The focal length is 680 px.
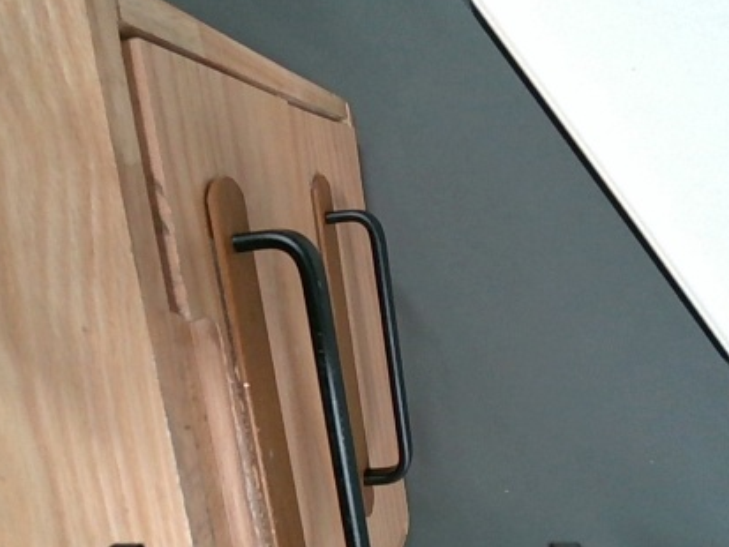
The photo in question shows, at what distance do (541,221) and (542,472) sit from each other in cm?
19.8

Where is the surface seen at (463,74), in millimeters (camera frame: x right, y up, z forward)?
(71, 142, 497)

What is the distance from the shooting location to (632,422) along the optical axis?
0.51 meters

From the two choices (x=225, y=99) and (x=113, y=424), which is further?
(x=225, y=99)

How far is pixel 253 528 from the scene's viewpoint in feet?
0.80

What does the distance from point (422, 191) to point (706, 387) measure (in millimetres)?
257

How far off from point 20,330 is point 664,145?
422 mm

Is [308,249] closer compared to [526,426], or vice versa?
[308,249]

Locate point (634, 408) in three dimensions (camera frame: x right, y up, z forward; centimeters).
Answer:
(20.5, -10.3, 50.4)

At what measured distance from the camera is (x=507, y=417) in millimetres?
526

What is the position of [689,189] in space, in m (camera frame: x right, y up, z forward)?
(0.228, 0.059, 0.475)

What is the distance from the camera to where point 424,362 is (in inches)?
21.03

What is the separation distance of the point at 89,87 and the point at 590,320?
39.8 cm

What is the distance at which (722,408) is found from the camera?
490 millimetres

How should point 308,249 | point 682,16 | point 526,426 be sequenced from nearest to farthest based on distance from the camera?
1. point 308,249
2. point 682,16
3. point 526,426

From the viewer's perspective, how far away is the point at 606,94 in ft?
1.57

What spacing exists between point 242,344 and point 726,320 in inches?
15.08

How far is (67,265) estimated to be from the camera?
0.21 metres

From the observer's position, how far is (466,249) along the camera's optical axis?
1.690 ft

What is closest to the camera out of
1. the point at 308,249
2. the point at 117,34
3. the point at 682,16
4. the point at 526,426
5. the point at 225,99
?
the point at 117,34

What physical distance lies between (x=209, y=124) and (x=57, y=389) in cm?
11.0

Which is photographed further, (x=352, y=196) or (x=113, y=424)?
(x=352, y=196)

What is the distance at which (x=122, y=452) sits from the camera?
0.22 m
